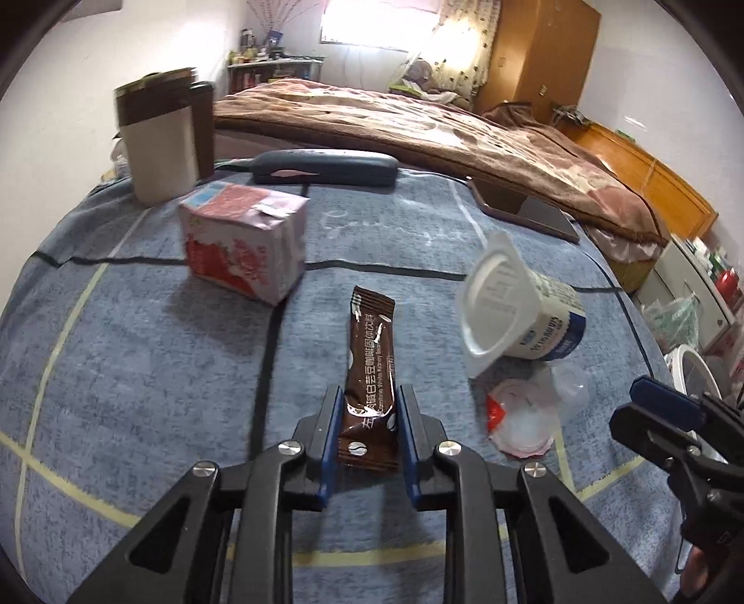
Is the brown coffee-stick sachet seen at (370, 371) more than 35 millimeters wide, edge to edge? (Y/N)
N
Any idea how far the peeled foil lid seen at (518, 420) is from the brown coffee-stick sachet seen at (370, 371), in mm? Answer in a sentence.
Measured point to point, the peeled foil lid seen at (518, 420) and the brown coffee-stick sachet seen at (370, 371) are 83 millimeters apart.
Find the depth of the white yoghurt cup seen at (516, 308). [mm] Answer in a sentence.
Measured from the camera, the white yoghurt cup seen at (516, 308) is 120 millimeters away.
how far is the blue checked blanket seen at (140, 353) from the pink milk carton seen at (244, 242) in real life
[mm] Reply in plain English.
Straight-line distance, the pink milk carton seen at (244, 242) to the blue checked blanket seen at (140, 353): 84 millimeters.
